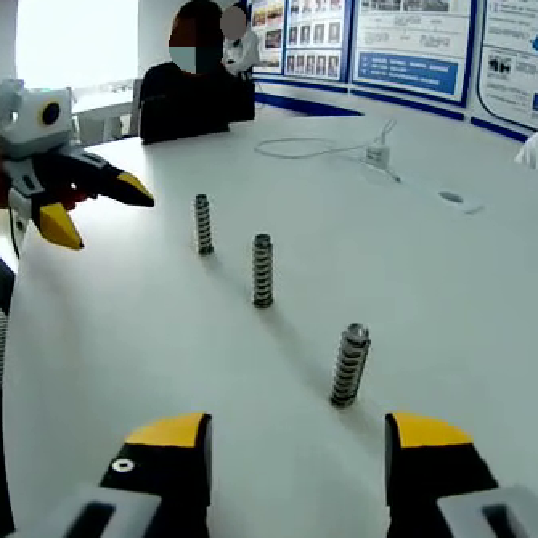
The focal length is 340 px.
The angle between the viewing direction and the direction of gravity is 56 deg.
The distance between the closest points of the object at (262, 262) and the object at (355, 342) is 9.1 cm.
